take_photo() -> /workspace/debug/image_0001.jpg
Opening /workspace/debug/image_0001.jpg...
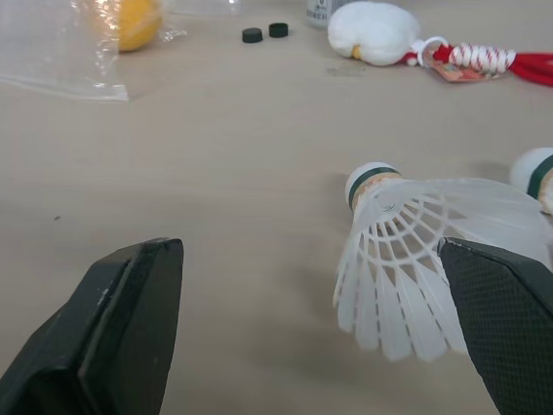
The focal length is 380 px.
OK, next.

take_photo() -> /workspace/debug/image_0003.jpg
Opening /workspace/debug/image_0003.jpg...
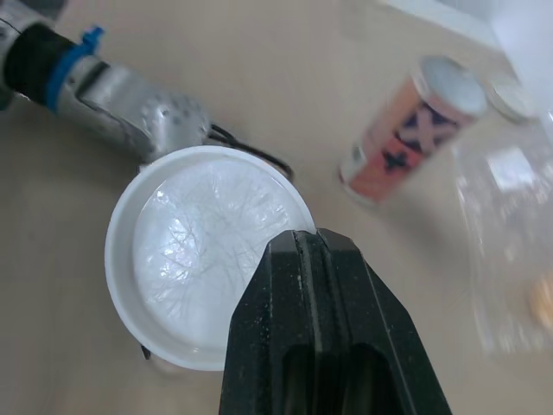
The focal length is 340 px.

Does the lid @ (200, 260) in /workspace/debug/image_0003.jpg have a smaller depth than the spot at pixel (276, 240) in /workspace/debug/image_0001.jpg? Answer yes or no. Yes
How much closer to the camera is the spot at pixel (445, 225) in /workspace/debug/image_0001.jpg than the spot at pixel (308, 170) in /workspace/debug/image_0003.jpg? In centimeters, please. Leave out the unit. 20.9
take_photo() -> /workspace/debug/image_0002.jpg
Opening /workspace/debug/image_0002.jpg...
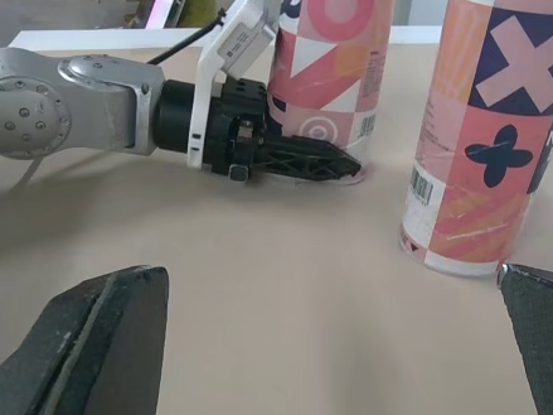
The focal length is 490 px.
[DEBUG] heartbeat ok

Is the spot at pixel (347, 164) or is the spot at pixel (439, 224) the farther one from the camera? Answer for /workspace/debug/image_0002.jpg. spot at pixel (347, 164)
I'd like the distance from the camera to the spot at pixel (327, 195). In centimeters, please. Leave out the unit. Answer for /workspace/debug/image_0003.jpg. 35.6
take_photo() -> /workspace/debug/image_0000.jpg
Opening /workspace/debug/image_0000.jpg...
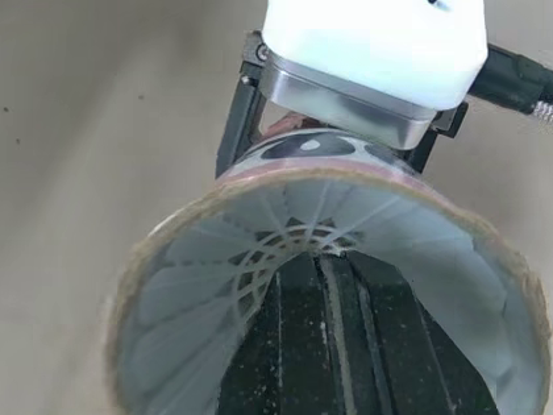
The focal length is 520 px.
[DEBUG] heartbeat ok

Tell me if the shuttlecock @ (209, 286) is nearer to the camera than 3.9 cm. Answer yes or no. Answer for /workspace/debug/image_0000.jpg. No
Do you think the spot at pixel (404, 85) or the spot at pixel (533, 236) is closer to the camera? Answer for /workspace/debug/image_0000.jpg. spot at pixel (404, 85)
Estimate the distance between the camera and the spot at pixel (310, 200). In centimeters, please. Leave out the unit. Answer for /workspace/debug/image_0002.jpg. 32.8
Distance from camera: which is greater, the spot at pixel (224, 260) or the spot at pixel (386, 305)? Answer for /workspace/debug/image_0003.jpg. spot at pixel (224, 260)
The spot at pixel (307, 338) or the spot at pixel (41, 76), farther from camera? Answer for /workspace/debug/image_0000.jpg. spot at pixel (41, 76)
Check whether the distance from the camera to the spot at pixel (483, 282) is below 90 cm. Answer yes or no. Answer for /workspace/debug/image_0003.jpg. Yes
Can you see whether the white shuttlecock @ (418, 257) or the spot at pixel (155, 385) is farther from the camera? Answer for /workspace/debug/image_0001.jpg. white shuttlecock @ (418, 257)
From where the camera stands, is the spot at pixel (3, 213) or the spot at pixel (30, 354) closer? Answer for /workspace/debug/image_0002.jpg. spot at pixel (30, 354)
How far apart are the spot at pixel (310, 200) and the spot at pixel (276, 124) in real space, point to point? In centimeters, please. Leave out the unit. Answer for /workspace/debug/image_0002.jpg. 6.0
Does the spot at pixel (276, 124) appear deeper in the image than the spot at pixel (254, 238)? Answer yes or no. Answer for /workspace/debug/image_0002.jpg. Yes
